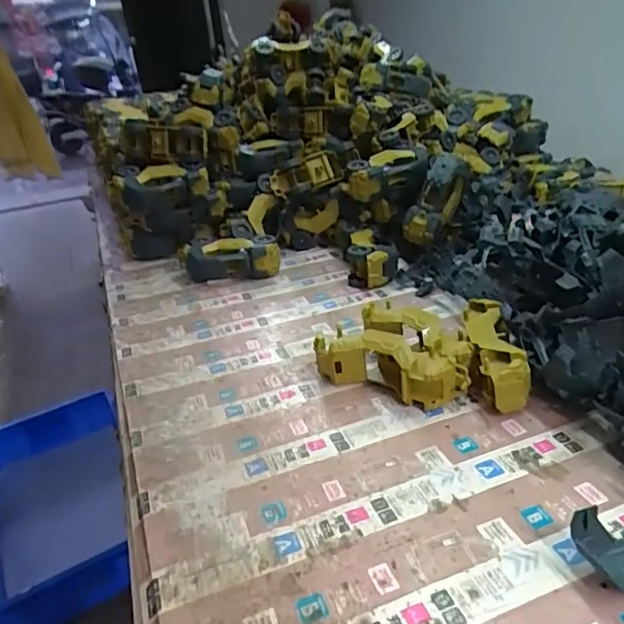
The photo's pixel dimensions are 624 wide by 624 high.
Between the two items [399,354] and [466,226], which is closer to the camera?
[399,354]

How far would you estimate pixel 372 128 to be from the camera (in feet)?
3.510

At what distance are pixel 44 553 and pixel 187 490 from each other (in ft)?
4.006

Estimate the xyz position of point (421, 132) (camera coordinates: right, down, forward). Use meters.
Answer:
(0.219, -0.359, 1.061)

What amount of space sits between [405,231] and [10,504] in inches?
56.26

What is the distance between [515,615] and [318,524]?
0.158 m

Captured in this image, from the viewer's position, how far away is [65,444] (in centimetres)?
170.4

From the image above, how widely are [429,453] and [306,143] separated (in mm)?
872

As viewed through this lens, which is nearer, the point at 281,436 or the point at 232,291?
the point at 281,436

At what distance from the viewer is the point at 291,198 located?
1.018 meters

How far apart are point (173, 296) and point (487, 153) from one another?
658mm

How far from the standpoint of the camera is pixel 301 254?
1.039 m

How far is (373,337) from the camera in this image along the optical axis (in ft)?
1.972

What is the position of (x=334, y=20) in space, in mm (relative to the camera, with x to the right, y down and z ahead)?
(73, -938, 1709)

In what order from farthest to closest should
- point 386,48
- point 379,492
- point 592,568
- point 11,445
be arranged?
point 11,445, point 386,48, point 379,492, point 592,568

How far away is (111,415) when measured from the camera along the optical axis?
69.34 inches

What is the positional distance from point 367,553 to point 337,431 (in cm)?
15.2

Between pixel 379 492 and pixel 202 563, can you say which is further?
pixel 379 492

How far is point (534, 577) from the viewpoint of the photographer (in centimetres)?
37.7

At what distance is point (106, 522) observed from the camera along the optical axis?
1480 mm

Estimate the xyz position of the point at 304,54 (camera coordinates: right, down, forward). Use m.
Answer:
(-0.015, -0.562, 1.160)

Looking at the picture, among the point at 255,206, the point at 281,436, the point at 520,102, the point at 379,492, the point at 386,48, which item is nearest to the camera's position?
the point at 379,492

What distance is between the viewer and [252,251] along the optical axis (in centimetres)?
92.1
